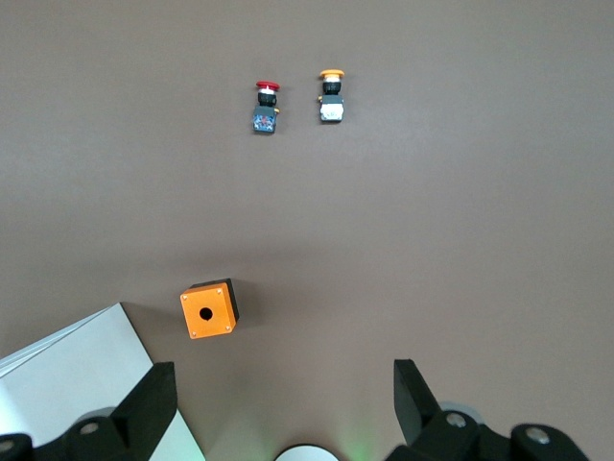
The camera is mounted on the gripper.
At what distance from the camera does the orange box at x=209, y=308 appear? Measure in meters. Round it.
0.61 m
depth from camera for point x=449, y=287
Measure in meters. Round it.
0.66 m
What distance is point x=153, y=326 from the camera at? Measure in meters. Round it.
0.68 m
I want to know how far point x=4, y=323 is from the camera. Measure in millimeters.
686 mm
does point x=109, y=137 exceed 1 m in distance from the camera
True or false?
False
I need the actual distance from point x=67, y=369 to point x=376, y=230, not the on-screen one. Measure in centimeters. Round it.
51 cm
